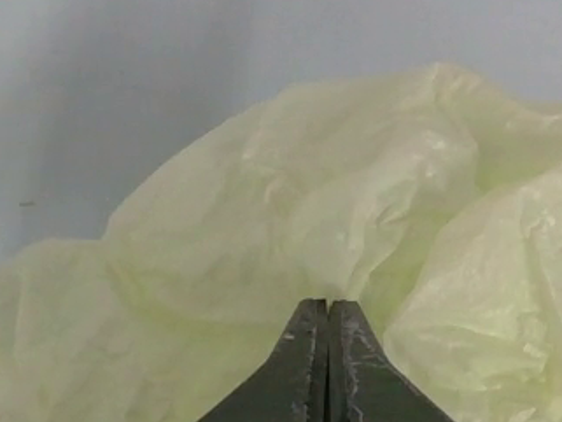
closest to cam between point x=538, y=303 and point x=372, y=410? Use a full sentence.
Looking at point x=538, y=303 and point x=372, y=410, the camera sits closer to point x=372, y=410.
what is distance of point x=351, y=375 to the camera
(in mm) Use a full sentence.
The range from the camera to point x=351, y=375 is 103 millimeters.
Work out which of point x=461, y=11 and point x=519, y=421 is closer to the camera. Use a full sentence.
Between point x=461, y=11 and point x=519, y=421, the one that comes first in depth is point x=519, y=421.
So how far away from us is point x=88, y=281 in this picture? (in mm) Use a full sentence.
Relative to the camera, point x=88, y=281 sits at a depth of 195 millimeters.
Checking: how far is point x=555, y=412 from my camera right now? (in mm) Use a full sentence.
In camera coordinates, point x=555, y=412 has a depth of 154 millimeters.
